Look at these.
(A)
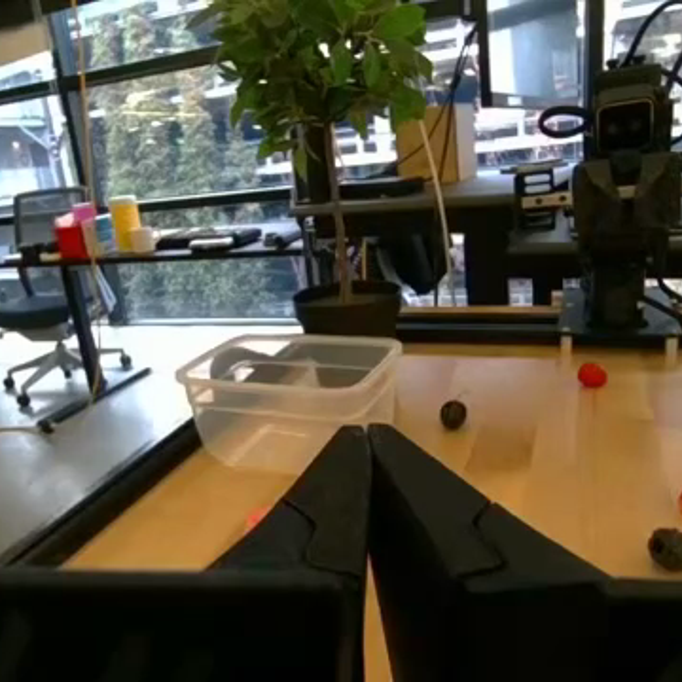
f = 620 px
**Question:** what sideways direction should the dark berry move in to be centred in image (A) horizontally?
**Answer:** Left

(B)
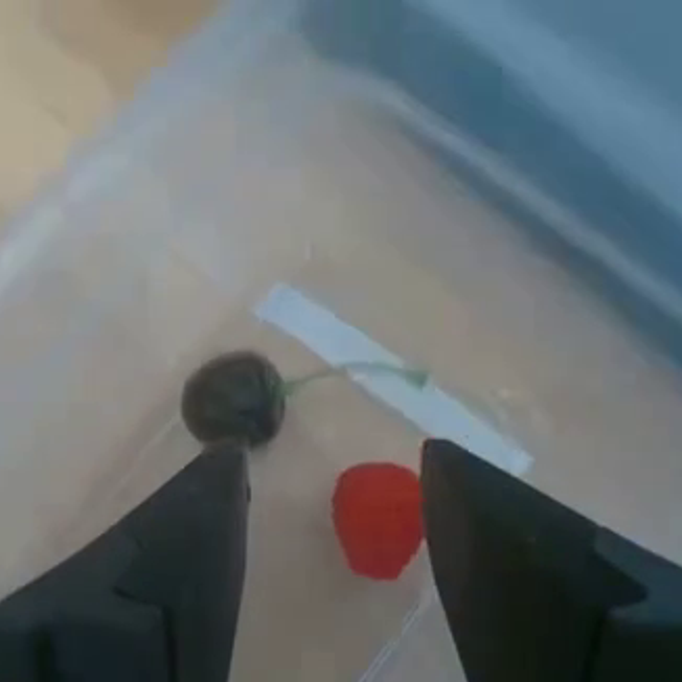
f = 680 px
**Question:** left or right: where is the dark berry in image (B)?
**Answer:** Left

